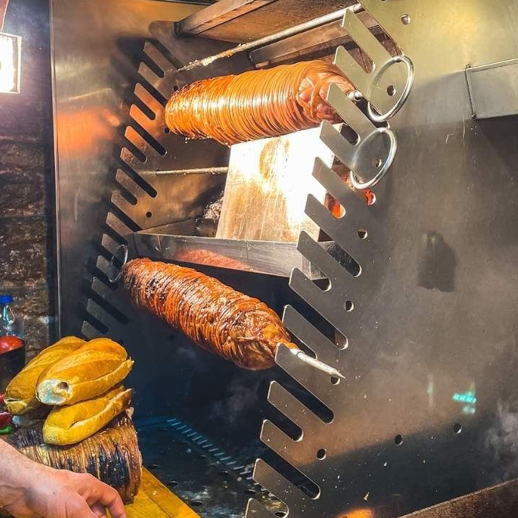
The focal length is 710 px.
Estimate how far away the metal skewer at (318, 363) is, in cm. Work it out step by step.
Edge pixels: (289, 349), (342, 378)
Physical span ≈ 15.8 cm
Span in pixels = √((342 - 289)² + (378 - 349)²) = 60 px
Depth = focal length × physical span / span in pixels = 710 × 15.8 / 60 = 187.0 cm
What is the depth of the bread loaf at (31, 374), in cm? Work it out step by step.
Edge pixels: (68, 336), (11, 415)
Physical span ≈ 33.5 cm
Span in pixels = √((68 - 11)² + (415 - 336)²) = 97 px
Depth = focal length × physical span / span in pixels = 710 × 33.5 / 97 = 245.2 cm
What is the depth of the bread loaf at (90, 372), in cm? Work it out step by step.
Edge pixels: (42, 404), (123, 347)
Physical span ≈ 33.5 cm
Span in pixels = √((123 - 42)² + (404 - 347)²) = 99 px
Depth = focal length × physical span / span in pixels = 710 × 33.5 / 99 = 240.3 cm
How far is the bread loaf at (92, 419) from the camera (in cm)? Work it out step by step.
Edge pixels: (42, 434), (131, 402)
Physical span ≈ 30.8 cm
Span in pixels = √((131 - 42)² + (434 - 402)²) = 95 px
Depth = focal length × physical span / span in pixels = 710 × 30.8 / 95 = 230.2 cm
